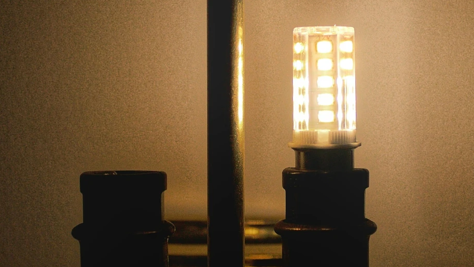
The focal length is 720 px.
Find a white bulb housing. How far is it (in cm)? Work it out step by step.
Position in the image: (323, 88)
Edges: (323, 27), (324, 147)
Size in pixels = √((324 - 323)² + (147 - 27)²) = 120 px
Actual size ≈ 4.0 cm
Distance = focal length · actual size / size in pixels = 720 · 4.0 / 120 = 24.0 cm
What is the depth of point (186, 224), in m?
0.28
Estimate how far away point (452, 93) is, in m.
0.29
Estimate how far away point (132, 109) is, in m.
0.29
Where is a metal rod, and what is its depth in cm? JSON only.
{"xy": [228, 137], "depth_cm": 21.8}
